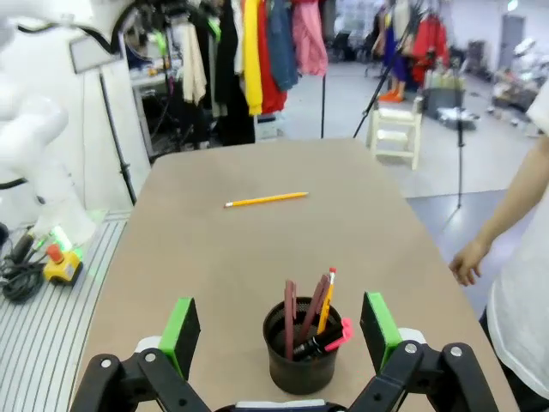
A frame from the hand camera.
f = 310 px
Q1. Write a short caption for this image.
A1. Robot gripper at a table with stationery

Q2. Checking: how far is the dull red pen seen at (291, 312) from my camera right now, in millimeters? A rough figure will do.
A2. about 322 mm

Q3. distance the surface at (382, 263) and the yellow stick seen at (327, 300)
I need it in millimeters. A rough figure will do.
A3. about 219 mm

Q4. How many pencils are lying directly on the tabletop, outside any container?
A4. Just one

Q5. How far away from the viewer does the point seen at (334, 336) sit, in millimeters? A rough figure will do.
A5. about 306 mm

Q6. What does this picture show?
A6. A gripper with green-padded fingers faces a tan table holding a black cup of writing tools and a loose pencil, with a person standing at the right and clothes hanging in the background.

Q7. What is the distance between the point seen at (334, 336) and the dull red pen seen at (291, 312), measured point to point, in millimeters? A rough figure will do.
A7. about 52 mm

